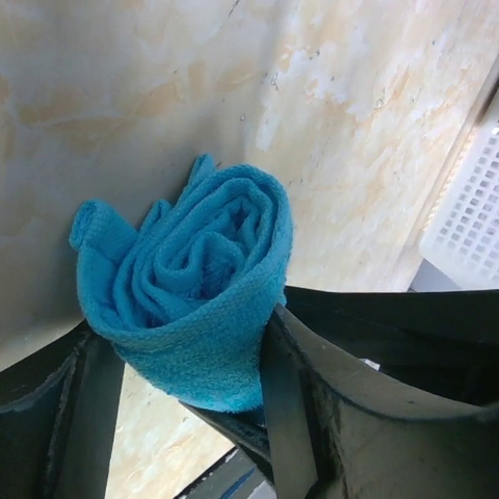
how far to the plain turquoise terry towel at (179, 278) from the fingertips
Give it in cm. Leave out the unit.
2.8
